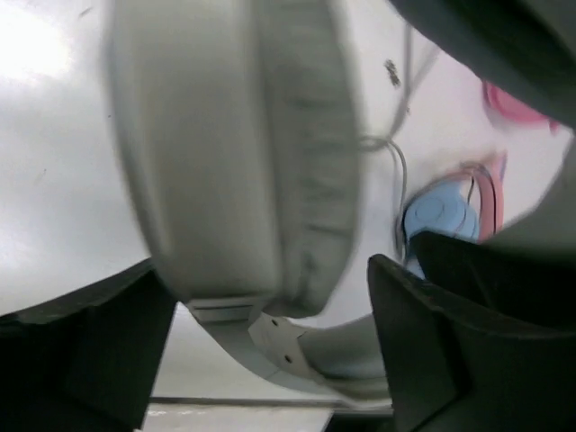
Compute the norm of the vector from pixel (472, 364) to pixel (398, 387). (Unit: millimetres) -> 50
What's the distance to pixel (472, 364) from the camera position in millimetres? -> 66
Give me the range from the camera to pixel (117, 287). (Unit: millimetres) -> 98
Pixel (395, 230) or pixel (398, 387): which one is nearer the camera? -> pixel (398, 387)
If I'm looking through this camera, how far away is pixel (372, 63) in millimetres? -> 348
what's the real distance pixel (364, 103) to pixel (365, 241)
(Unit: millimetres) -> 156
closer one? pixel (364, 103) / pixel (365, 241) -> pixel (364, 103)
